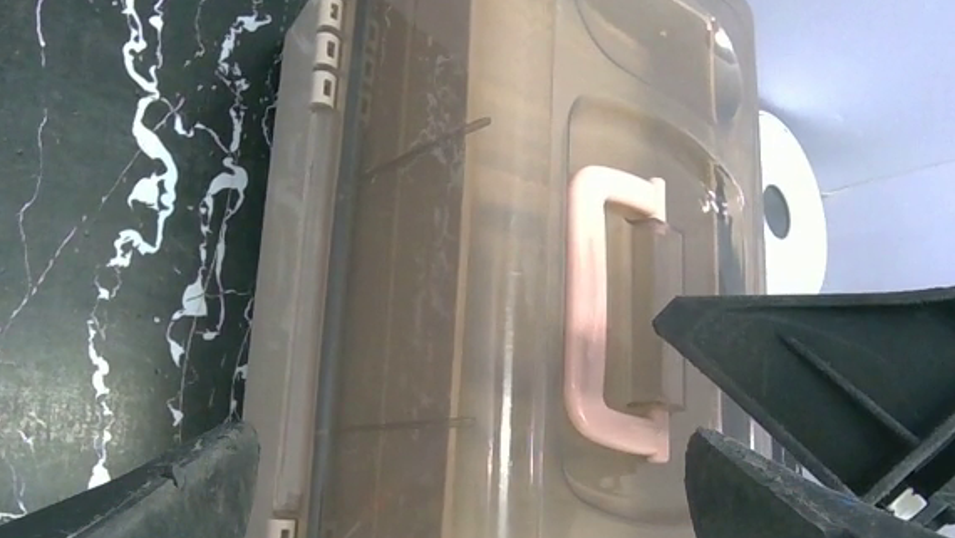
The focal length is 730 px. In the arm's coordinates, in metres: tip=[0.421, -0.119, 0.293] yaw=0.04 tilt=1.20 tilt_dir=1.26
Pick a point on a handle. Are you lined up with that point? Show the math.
Handle: pixel (627, 433)
Spot straight below the gripper: (102, 468)
Error right in the image ≈ 0.134 m
Error up in the image ≈ 0.013 m
Image right, in the arm's axes = (cos(yaw), sin(yaw)) = (cos(0.04), sin(0.04)) = (0.999, 0.040)
Image up, in the arm's axes = (-sin(yaw), cos(yaw)) = (-0.040, 0.999)
Move = error right × image right + error up × image up = 0.134 × (0.999, 0.040) + 0.013 × (-0.040, 0.999) = (0.133, 0.018) m
Target = tip + move = (0.421, -0.119) + (0.133, 0.018) = (0.554, -0.101) m
Distance to move = √(0.133² + 0.018²) = 0.134 m
Lined up (within 0.02 m)? 0.134 ≥ 0.02, so no
